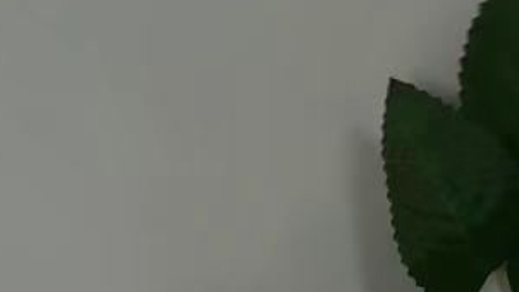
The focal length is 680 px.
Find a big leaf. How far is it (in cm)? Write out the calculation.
Position in the image: (456, 203)
Endpoints: (383, 137), (504, 259)
Span in pixels = sqrt((504 - 383)**2 + (259 - 137)**2) = 172 px
Real span ~ 4.0 cm
Depth = focal length * real span / span in pixels = 680 * 4.0 / 172 = 15.8 cm
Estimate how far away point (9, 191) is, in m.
0.180
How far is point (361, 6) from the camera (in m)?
0.175
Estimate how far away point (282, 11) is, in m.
0.176
